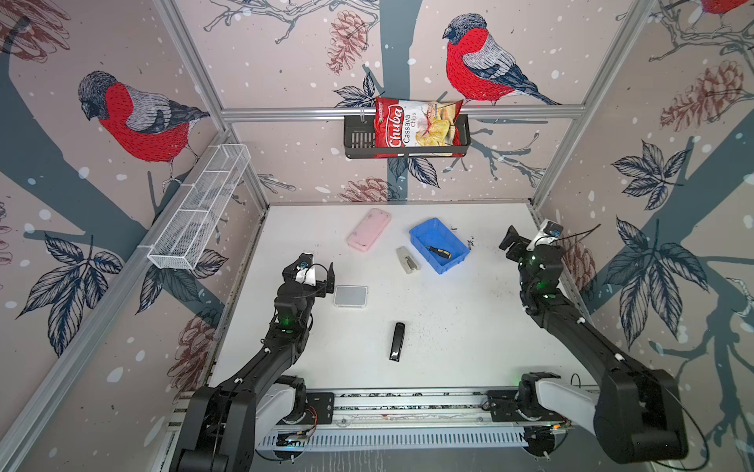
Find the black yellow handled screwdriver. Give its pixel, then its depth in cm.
(445, 253), 103.7 cm
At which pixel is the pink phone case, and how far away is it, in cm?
(362, 236), 109.9 cm
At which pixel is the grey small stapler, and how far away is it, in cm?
(409, 264), 100.2 cm
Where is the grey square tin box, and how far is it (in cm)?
(345, 296), 94.2 cm
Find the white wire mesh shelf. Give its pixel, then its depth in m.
(185, 236), 0.725 m
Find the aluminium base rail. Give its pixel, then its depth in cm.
(467, 408), 75.8 cm
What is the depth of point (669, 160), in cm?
67.1
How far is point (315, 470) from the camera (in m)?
0.670
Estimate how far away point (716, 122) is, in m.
0.571
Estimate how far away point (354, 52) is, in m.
0.841
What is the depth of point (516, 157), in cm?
110.6
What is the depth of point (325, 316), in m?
0.912
